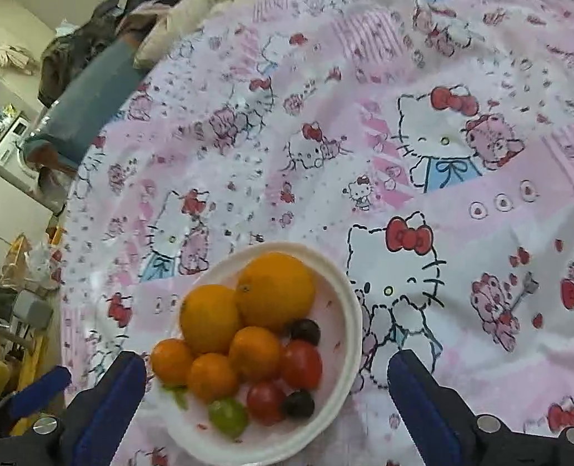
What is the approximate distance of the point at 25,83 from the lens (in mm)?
2117

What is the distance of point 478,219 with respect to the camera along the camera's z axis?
225 millimetres

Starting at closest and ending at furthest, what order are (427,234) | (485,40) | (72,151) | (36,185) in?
(427,234), (485,40), (72,151), (36,185)

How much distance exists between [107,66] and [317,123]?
0.577 meters

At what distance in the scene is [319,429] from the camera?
191mm

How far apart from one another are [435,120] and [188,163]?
326 millimetres

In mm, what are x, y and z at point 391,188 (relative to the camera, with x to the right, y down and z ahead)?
(91, -39, 287)

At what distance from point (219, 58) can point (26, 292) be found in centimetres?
183.6

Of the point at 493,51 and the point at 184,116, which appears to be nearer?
the point at 493,51

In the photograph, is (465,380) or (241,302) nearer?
(465,380)

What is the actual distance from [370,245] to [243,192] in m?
0.162

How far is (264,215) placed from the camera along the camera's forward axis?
33.9cm

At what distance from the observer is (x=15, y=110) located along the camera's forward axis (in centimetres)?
212.1

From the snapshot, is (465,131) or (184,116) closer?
(465,131)

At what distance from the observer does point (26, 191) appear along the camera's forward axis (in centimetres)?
206.4

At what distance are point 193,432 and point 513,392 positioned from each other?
0.242m

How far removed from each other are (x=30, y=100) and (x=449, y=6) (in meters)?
3.094

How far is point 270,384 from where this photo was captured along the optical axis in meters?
0.232

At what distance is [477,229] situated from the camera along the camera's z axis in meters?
0.221

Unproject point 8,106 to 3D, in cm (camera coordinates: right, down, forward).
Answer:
(-235.1, -116.5, 207.2)

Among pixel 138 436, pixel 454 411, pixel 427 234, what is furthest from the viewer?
pixel 138 436

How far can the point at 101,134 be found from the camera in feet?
1.694

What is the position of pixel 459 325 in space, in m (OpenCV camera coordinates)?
(0.115, 0.058, 0.201)
